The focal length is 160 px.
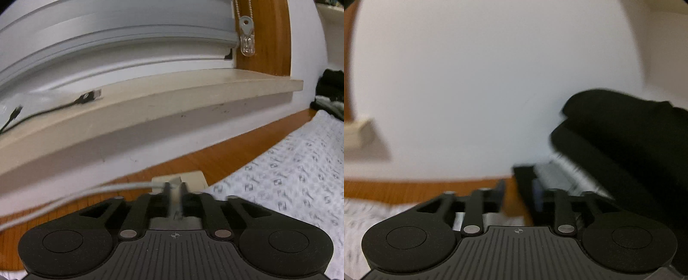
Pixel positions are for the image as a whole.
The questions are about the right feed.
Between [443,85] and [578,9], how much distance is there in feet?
0.775

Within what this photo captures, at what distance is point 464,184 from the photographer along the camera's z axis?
9.80 inches

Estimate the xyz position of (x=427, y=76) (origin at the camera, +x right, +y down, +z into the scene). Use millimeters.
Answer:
(-118, -83, 171)

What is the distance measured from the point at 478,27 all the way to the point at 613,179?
0.804 ft

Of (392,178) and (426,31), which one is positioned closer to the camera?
(426,31)

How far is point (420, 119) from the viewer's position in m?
0.192

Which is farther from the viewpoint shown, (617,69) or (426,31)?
(617,69)

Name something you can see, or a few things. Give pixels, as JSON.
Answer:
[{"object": "patterned sheet", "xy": [357, 215]}]

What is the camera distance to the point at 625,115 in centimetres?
15.5

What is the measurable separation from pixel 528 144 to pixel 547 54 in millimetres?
146

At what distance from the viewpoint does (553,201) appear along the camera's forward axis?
0.272ft

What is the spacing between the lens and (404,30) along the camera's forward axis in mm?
129

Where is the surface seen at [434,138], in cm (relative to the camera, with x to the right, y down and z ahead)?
(-12.2, -0.4, 21.2)

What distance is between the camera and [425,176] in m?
0.233

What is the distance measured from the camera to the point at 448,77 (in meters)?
0.182

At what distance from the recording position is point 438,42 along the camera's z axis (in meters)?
0.156

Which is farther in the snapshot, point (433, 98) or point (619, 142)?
point (433, 98)

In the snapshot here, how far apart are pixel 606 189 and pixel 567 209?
0.126 meters
